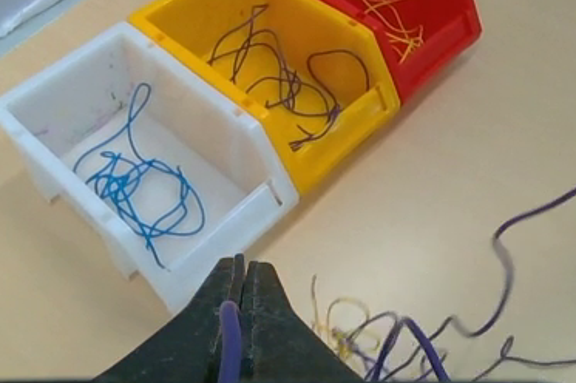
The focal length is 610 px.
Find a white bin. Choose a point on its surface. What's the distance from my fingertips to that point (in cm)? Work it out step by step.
Where the fingertips would meet: at (246, 270), depth ≈ 14.9 cm
White bin: at (68, 107), depth ≈ 44.1 cm
Forward = object depth - fingertip depth = 44.1 - 14.9 = 29.2 cm
Right of the fingertips ≈ -14.1 cm
Down from the fingertips ≈ -8.7 cm
Straight-line distance = sqrt(forward^2 + right^2 + down^2) = sqrt(29.2^2 + (-14.1)^2 + (-8.7)^2) = 33.6 cm
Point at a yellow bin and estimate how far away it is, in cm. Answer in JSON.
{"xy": [321, 102], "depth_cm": 50.6}
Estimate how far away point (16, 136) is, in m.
0.385
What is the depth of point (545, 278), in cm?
43.4
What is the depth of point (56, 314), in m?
0.405
